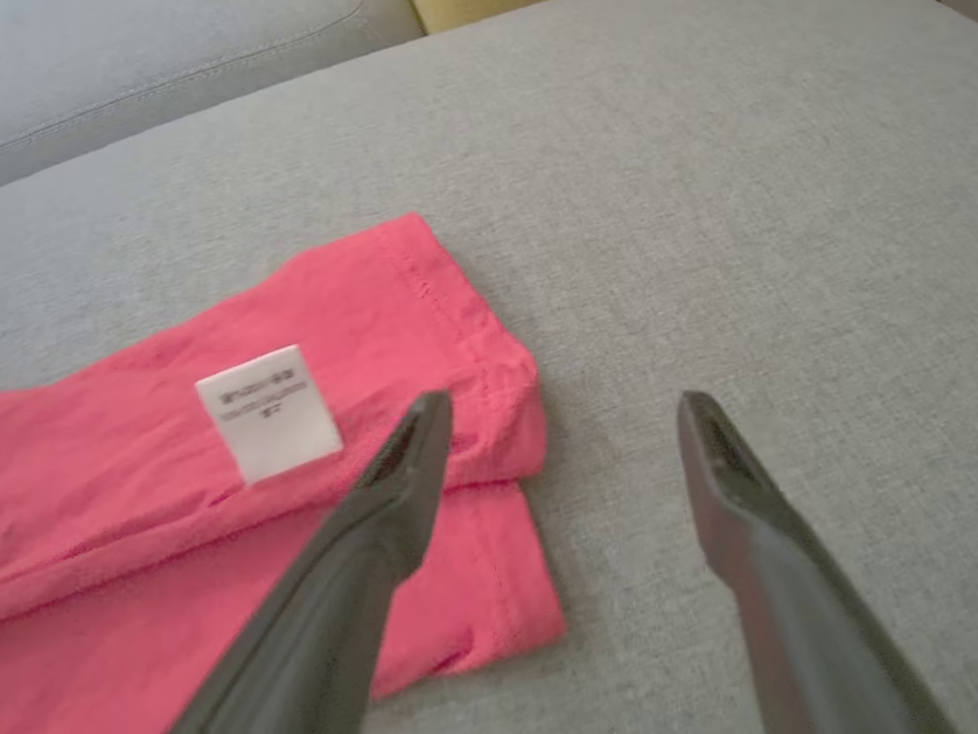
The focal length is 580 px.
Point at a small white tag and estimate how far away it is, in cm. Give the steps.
Pixel: (262, 397)
Endpoints: (246, 363), (293, 466)
Size in the image = √((293 − 246)² + (466 − 363)²) = 113 px
Physical size ≈ 3.1 cm
Depth = focal length × physical size ÷ size in the image = 580 × 3.1 ÷ 113 = 15.9 cm
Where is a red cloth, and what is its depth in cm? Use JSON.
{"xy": [49, 549], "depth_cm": 15.4}
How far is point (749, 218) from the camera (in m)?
0.222
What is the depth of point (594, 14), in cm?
33.7
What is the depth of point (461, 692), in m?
0.150
